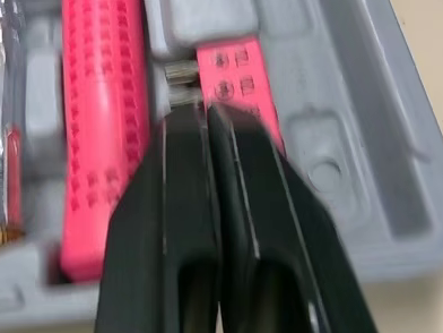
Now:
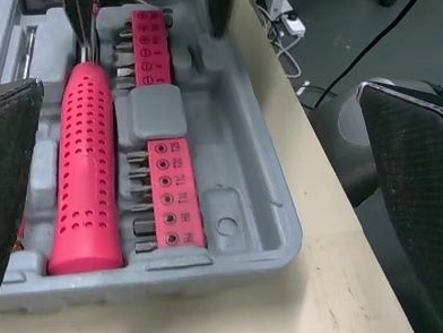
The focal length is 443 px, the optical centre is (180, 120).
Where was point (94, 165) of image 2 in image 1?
[116, 95]
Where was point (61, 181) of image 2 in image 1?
[69, 122]
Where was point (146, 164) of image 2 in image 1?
[196, 86]
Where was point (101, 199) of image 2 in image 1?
[129, 151]
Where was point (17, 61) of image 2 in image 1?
out of view
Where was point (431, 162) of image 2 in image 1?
on the gripper
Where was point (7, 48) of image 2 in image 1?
out of view
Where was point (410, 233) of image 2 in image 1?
on the gripper
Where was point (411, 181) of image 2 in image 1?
on the gripper
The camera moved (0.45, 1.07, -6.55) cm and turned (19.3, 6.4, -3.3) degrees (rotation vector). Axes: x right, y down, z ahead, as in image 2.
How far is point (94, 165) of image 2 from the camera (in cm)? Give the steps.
Same point in image 1: (116, 95)
Lens distortion: small
With the camera's turn undone = (116, 95) rotated by (-19.3, -6.4, 3.3) degrees = (58, 243)
Shift in y = 243 - 165 = 78 px
Pixels from centre = 243 - 120 = 123 px
Depth = (focal length × move down - pixels from centre × move ahead) / shift = (443 × 1.07 - 123 × (-6.55)) / 78 = (474.01 - (-805.65)) / 78 = 1279.66 / 78 = 16.4 cm
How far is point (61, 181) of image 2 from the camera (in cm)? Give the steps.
Same point in image 1: (69, 122)
Lens distortion: small
With the camera's turn undone = (69, 122) rotated by (-19.3, -6.4, 3.3) degrees = (1, 272)
Shift in y = 272 - 181 = 91 px
Pixels from centre = 272 - 120 = 152 px
Depth = (focal length × move down - pixels from centre × move ahead) / shift = (443 × 1.07 - 152 × (-6.55)) / 91 = (474.01 - (-995.6)) / 91 = 1469.61 / 91 = 16.1 cm
